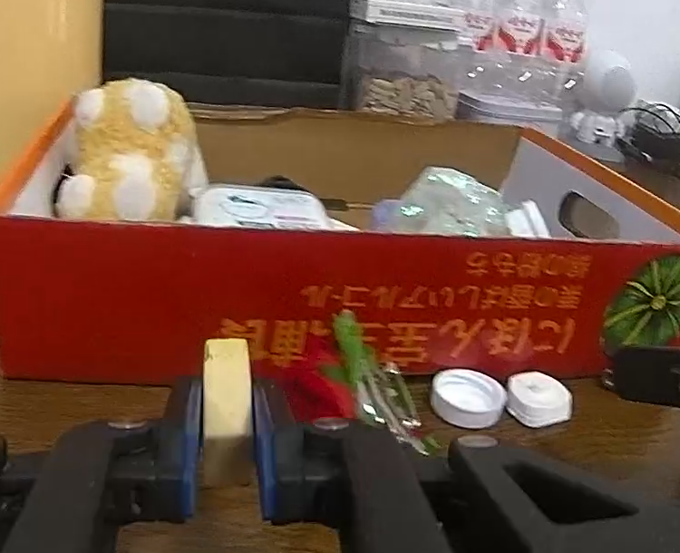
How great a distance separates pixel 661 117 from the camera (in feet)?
2.577

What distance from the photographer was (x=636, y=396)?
21.0 centimetres

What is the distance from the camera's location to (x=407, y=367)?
27.8 centimetres

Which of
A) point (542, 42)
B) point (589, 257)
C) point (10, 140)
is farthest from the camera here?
point (542, 42)

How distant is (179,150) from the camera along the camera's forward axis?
0.320m

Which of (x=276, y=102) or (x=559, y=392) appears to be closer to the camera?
(x=559, y=392)

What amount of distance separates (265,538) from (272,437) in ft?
0.355

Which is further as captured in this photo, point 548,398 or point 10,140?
point 10,140

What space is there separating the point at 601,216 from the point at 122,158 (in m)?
0.278

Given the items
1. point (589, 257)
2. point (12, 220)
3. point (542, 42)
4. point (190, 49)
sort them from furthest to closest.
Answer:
point (542, 42)
point (190, 49)
point (589, 257)
point (12, 220)

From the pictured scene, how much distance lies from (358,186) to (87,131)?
0.728 ft

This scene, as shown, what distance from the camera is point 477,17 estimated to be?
0.701m

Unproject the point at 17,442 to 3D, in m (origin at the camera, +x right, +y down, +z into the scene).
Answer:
(-0.111, 0.061, 0.215)

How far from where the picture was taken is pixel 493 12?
2.345 feet

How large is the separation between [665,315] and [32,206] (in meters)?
0.295

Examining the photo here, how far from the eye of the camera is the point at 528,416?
0.268m

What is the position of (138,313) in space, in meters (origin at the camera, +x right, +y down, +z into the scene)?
(-0.073, 0.014, 0.240)

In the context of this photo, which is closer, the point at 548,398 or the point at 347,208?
the point at 548,398

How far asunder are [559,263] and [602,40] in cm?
65.8

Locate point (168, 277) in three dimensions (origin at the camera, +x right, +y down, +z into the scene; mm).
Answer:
(-61, 1, 235)

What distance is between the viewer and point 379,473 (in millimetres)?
89

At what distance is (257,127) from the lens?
44.7 centimetres

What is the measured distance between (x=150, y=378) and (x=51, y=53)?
0.288 metres
